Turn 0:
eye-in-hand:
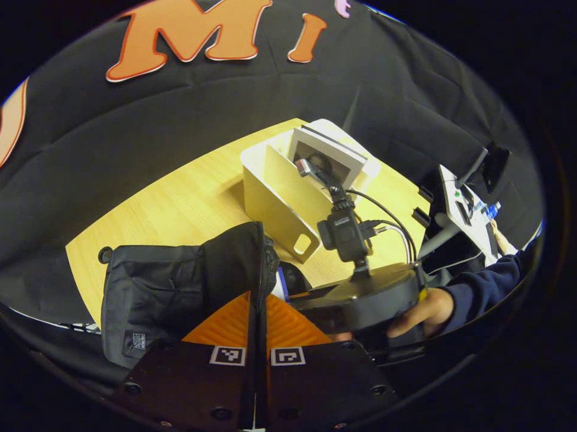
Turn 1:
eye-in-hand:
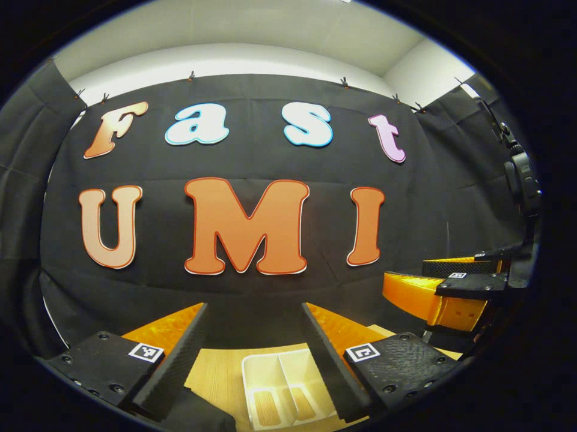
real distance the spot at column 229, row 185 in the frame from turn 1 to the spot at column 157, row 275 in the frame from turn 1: 40.8 cm
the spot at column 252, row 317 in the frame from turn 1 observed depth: 57.3 cm
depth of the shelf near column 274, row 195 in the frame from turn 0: 34.8 cm
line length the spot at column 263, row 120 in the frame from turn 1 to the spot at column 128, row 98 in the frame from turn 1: 66.3 cm
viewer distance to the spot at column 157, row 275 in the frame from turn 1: 48.2 cm
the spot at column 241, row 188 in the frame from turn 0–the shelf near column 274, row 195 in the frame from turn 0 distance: 23.3 cm
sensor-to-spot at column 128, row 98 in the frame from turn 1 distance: 47.7 cm
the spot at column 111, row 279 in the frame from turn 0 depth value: 23.2 cm
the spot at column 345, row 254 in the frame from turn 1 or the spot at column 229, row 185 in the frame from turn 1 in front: The spot at column 229, row 185 in the frame from turn 1
